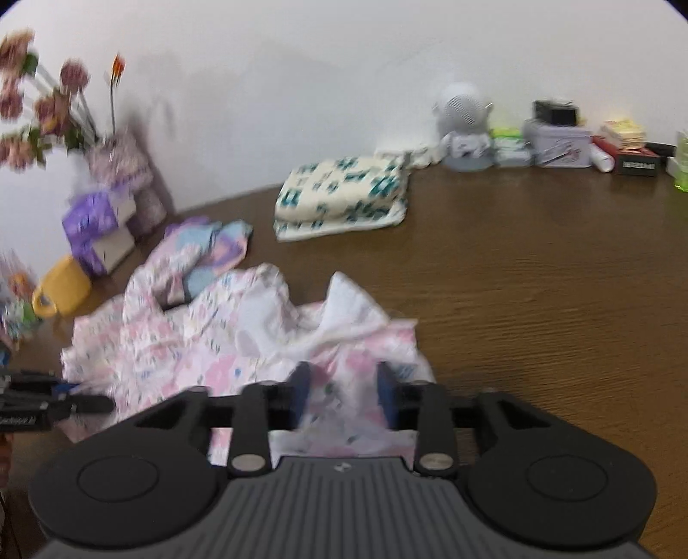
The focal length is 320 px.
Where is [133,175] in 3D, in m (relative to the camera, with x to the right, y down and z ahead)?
(-0.442, -0.243, 0.536)

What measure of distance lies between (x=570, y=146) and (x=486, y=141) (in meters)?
0.138

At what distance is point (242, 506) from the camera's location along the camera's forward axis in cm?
4.3

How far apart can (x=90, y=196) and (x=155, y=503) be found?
0.648m

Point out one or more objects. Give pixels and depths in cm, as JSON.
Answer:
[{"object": "brown tabletop", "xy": [537, 275], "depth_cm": 23.8}, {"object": "folded cream cloth", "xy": [344, 195], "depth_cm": 34.4}]

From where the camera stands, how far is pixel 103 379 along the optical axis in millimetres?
252

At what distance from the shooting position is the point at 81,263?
478 mm

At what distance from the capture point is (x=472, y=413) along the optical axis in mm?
82

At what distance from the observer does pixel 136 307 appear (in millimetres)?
306

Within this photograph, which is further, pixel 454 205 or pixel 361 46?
pixel 361 46

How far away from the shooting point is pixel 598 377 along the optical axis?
6.06 inches

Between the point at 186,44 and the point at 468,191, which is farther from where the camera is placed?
the point at 186,44

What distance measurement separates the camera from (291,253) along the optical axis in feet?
1.189

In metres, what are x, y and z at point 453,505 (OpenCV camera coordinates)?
(0.019, 0.037, 0.044)

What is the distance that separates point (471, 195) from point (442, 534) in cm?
39.4

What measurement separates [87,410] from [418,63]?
0.598 meters

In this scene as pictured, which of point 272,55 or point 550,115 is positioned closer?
point 550,115

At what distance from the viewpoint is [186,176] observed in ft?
2.021
